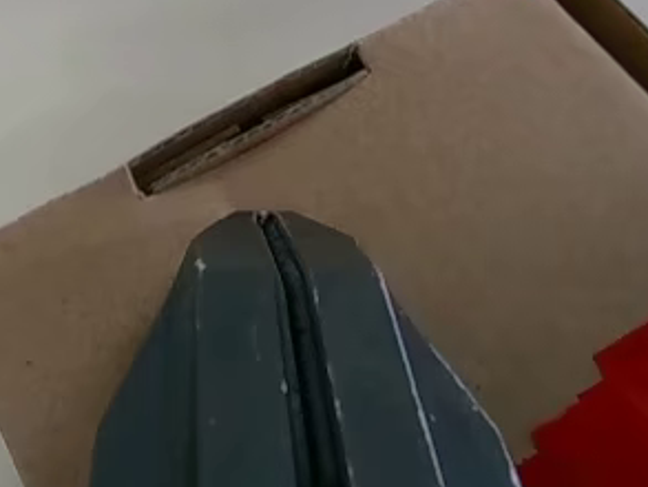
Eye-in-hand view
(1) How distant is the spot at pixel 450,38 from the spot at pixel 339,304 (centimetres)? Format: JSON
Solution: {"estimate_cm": 5.7}
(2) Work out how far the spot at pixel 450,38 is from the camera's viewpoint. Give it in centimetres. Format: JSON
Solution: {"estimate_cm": 11.8}
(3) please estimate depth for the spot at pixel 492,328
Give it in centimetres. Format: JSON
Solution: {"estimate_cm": 10.1}
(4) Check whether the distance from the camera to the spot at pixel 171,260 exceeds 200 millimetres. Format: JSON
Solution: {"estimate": false}
